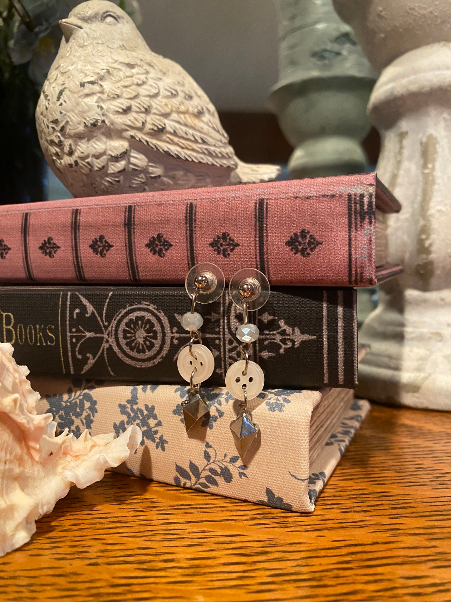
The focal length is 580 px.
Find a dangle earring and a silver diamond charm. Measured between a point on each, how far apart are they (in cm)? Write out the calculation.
Dangle earring: pixel (245, 369), depth ≈ 15.9 cm
Silver diamond charm: pixel (243, 433), depth ≈ 15.7 cm
Offset across the image ≈ 1.7 cm
Depth offset = 15.9 - 15.7 = 0.2 cm
Straight-line distance = √(offset across the image² + depth offset²) = √(1.7² + 0.2²) = 1.7 cm
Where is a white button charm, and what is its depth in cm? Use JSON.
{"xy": [245, 379], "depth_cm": 15.9}
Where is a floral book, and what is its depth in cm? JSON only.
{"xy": [209, 442], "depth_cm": 16.7}
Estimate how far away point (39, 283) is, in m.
0.197
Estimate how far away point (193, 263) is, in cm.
16.9
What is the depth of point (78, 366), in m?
0.184
